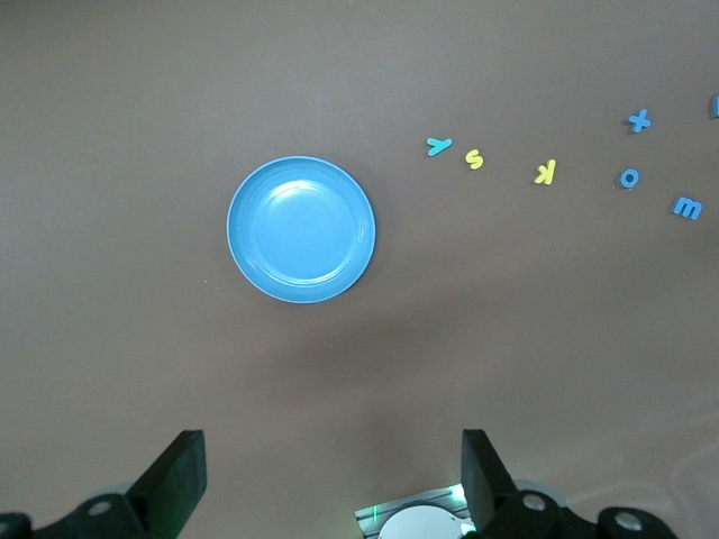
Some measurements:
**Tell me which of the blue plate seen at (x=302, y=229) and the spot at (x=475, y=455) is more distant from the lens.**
Between the blue plate seen at (x=302, y=229) and the spot at (x=475, y=455), the object deeper in the scene is the blue plate seen at (x=302, y=229).

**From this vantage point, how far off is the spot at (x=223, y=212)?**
Looking through the camera, the spot at (x=223, y=212) is about 23.5 inches away.

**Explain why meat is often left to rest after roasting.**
Resting lets the juices settle back through the meat, so less is lost when it's carved.

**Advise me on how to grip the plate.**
Pinch it gently by the rim.

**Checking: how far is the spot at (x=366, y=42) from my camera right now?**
The distance between the lens and the spot at (x=366, y=42) is 21.7 inches.

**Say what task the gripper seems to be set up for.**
It seems to be set up to pick up or sort small letters, perhaps onto the plate.

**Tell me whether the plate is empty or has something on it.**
The plate is empty.

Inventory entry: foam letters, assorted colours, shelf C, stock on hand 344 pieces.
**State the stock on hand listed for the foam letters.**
The stock on hand is 344 pieces.

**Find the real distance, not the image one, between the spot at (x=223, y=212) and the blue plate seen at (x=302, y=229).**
A straight line from the spot at (x=223, y=212) to the blue plate seen at (x=302, y=229) would be 4.4 inches long.

